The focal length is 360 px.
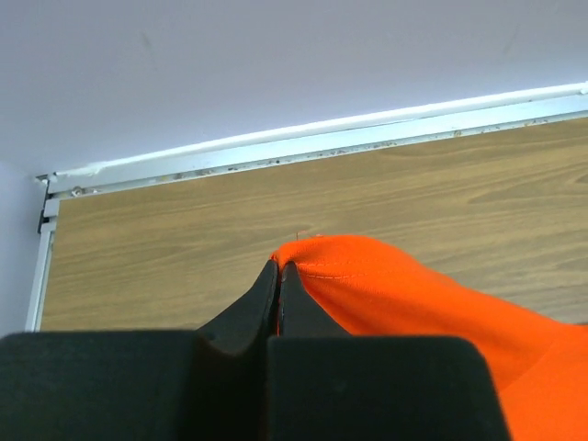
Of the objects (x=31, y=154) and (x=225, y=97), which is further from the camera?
(x=31, y=154)

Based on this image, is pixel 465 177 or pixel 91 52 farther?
pixel 465 177

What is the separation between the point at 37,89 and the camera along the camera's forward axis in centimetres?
29.9

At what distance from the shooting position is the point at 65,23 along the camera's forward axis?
249 mm

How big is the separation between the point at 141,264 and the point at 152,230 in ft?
0.115

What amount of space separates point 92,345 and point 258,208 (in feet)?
1.045

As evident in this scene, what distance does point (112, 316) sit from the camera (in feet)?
1.070

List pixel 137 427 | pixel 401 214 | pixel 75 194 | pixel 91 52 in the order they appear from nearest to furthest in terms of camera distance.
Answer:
pixel 137 427, pixel 91 52, pixel 401 214, pixel 75 194

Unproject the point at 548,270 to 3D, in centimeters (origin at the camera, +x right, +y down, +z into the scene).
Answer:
(21.1, 3.8, 29.8)

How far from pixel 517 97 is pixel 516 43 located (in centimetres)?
7.1

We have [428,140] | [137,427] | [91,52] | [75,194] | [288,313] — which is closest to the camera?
[137,427]

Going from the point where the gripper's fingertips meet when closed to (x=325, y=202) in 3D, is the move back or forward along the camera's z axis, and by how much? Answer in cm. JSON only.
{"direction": "forward", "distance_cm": 19.5}

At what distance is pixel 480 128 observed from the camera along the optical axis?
355 mm

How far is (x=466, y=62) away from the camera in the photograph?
12.61 inches

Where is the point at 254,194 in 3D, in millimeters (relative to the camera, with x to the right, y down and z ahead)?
(-41, -31, 356)

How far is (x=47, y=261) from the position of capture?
1.214 ft

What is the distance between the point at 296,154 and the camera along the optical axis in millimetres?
370

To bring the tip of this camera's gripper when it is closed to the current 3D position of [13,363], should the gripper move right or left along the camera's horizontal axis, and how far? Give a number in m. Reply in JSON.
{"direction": "left", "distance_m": 0.020}

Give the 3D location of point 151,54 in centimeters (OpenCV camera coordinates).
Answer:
(-11.4, -13.4, 28.0)

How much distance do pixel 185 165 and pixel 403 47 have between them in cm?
24.1

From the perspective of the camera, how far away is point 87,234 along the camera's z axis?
0.360 metres

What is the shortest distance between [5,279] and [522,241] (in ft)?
1.610

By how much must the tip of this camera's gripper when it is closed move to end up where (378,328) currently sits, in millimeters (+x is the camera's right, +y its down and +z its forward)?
(47, 35, 29)

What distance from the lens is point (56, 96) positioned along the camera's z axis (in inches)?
12.10

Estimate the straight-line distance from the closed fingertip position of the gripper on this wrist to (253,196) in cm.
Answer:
21.4

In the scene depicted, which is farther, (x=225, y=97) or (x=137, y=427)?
(x=225, y=97)

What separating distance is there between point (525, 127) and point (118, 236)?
41.6cm
